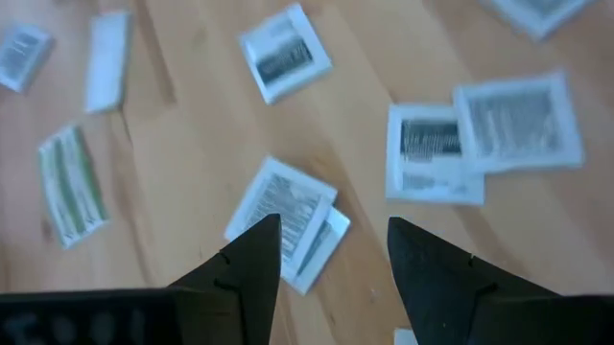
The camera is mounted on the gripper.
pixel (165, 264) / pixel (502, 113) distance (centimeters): 22
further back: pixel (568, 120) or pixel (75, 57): pixel (75, 57)
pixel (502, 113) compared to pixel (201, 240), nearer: pixel (502, 113)
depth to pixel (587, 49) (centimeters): 17
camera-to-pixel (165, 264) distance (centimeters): 20
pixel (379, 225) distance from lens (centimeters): 17
